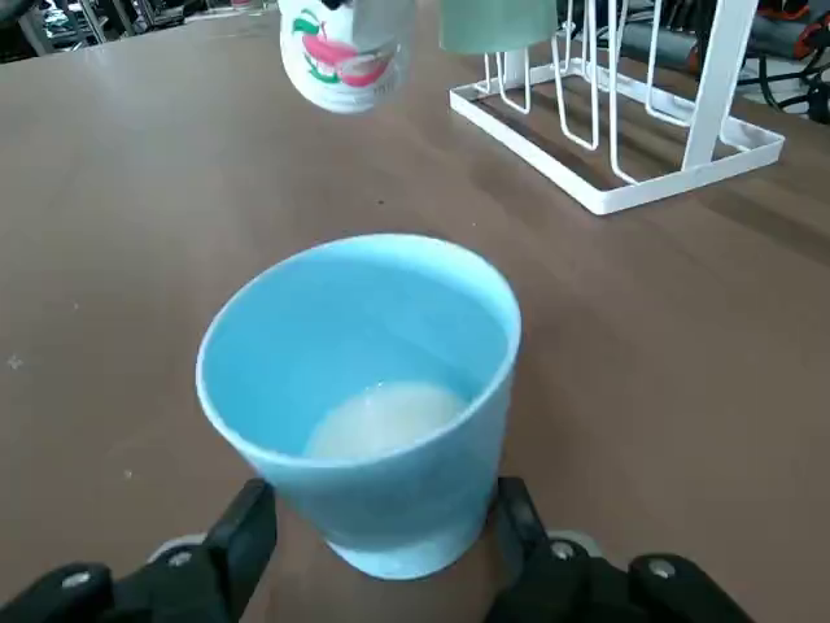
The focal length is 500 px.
What is the full left/right, up/down, forward/back move of the jaws toward the blue ceramic cup at 370,390, in centimeters? Roughly is fine.
1 to the left, then 2 up, then 3 forward

